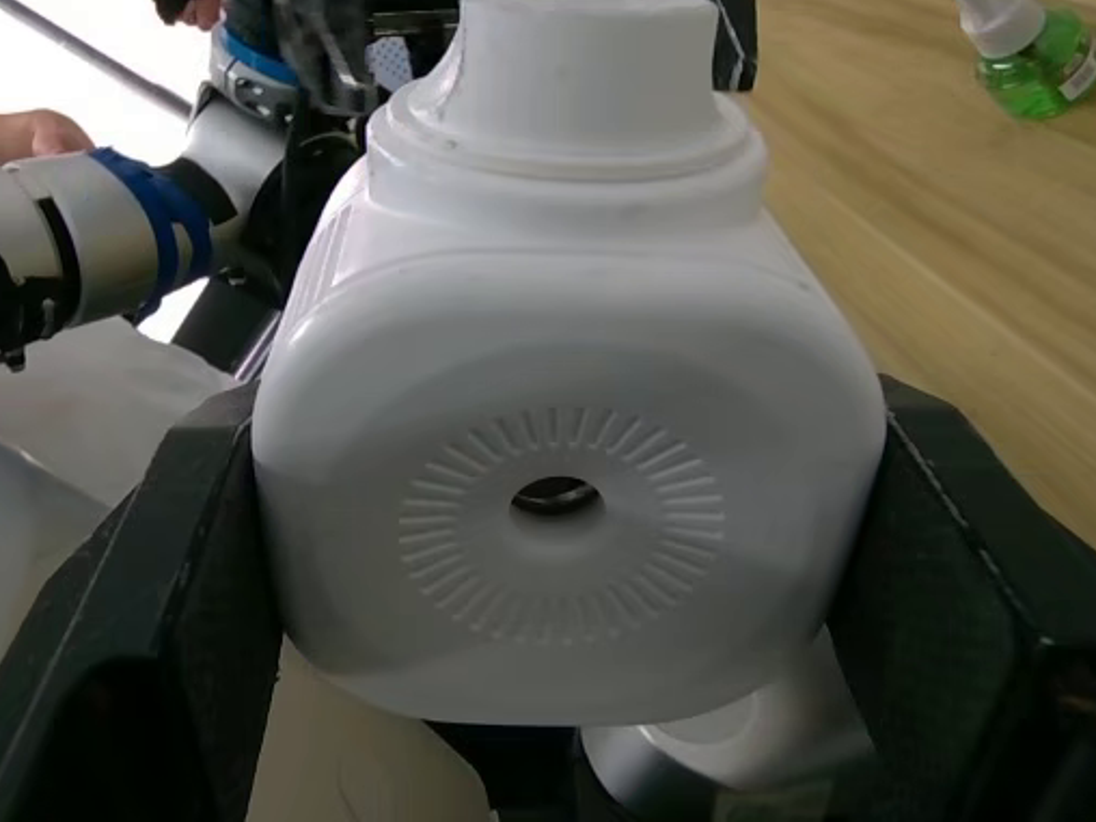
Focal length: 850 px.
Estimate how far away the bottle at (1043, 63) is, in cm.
38.7
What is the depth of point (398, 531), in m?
0.08
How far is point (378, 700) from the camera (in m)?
0.09
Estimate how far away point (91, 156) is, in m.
0.32
